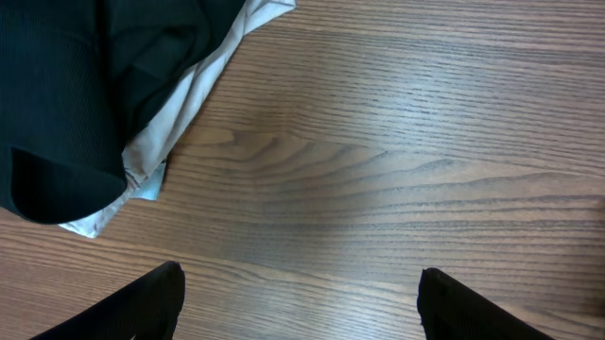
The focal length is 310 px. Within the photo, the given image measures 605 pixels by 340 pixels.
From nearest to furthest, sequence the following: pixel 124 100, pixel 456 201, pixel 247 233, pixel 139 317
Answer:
pixel 139 317, pixel 124 100, pixel 456 201, pixel 247 233

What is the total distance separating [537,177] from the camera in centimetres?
24.6

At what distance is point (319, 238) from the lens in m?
0.277

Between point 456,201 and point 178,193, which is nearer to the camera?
point 456,201

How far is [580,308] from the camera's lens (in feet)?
0.854

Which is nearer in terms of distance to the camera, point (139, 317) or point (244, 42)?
point (139, 317)

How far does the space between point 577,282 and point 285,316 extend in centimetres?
25.5

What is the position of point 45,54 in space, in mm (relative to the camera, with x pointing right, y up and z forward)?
(-119, 54, 140)

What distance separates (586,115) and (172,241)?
36.7 cm

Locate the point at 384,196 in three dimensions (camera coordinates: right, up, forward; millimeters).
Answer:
(69, -22, 263)

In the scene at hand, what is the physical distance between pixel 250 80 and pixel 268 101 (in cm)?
2.3

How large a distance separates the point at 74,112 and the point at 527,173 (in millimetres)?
308

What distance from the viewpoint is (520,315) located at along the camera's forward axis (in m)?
0.268

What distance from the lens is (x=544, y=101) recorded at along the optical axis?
236 millimetres

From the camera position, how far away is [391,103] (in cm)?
24.9

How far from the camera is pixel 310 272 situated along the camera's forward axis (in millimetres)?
284

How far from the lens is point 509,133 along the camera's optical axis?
0.796 feet
